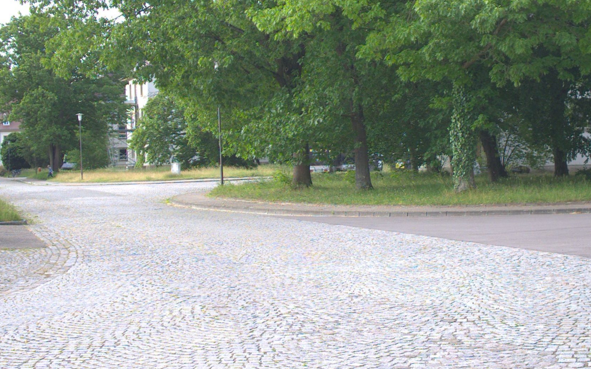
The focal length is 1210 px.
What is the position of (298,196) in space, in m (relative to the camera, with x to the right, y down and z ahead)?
(0.08, 0.40, 39.50)

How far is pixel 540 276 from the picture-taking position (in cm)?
1391

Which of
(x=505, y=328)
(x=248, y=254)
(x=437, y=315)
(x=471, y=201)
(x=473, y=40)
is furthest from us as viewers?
(x=471, y=201)

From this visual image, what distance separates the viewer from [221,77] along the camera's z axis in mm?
39989

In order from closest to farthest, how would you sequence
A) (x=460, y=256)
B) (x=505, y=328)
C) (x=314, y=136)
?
(x=505, y=328), (x=460, y=256), (x=314, y=136)

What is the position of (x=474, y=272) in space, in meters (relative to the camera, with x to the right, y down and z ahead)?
(2.19, 1.08, 14.90)

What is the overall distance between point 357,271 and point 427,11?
58.3 feet

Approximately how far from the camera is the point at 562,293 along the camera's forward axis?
1221 cm

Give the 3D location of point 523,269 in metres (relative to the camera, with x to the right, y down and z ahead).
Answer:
(2.82, 1.05, 15.02)

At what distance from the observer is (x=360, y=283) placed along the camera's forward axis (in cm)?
1409

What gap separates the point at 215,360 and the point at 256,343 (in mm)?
748

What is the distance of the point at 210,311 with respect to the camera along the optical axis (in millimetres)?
11692

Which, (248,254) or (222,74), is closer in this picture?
(248,254)

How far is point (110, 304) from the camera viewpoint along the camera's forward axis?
12998mm

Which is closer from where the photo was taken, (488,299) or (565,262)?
(488,299)

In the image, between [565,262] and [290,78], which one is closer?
[565,262]

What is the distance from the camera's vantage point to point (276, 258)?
58.7 ft

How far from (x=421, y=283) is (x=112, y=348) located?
5127 millimetres

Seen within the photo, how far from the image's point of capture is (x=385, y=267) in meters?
16.1

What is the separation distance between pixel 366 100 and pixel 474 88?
3721 millimetres

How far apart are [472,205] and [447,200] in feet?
3.32

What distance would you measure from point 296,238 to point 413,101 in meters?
17.1

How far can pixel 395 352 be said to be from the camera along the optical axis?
9062 mm
